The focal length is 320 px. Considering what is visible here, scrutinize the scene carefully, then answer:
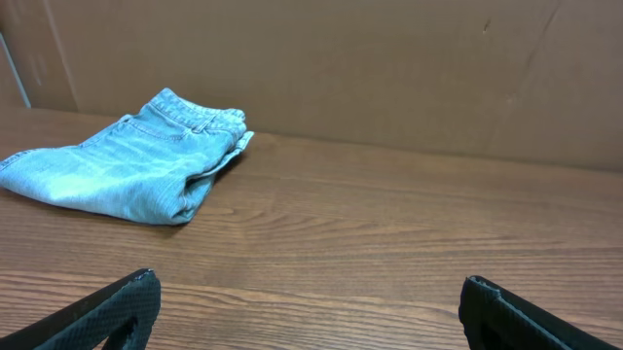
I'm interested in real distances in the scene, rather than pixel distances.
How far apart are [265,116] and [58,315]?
56.2 cm

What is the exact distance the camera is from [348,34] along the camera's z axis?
51.7cm

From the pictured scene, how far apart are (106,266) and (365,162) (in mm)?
408

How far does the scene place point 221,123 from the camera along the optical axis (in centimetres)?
48.4

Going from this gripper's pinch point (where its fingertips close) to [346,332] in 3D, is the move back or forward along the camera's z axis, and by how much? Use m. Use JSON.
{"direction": "forward", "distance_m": 0.175}

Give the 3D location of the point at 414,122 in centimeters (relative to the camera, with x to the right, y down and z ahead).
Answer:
(19.5, -10.1, 60.7)

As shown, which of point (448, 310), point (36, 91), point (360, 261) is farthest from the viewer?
point (36, 91)

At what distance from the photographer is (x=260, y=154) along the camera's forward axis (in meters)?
0.545

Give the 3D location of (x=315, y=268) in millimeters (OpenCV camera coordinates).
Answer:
(3, 98, 331)

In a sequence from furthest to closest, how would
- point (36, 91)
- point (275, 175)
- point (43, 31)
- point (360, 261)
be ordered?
point (36, 91) > point (43, 31) > point (275, 175) > point (360, 261)

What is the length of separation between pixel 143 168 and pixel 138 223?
0.266ft

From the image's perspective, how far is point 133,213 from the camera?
342 mm

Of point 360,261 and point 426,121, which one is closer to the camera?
point 360,261

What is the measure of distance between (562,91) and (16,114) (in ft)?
3.255

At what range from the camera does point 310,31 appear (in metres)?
0.515

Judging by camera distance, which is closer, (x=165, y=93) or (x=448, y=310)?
(x=448, y=310)

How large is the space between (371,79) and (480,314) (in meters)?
0.521

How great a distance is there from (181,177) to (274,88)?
0.283m

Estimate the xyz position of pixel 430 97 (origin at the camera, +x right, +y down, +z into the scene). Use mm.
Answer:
(216, -143, 576)

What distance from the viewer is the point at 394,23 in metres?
0.505

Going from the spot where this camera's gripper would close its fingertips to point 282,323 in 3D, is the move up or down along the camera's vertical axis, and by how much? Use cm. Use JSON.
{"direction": "down", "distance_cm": 9.4}

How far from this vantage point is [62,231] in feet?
1.090

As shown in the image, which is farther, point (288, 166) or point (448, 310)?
point (288, 166)

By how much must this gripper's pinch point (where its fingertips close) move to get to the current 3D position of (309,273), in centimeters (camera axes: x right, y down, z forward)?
(-0.3, 6.7, 22.9)

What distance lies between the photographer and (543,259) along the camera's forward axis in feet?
1.274

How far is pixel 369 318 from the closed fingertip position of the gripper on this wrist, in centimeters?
22.0

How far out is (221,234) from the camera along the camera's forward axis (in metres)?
0.359
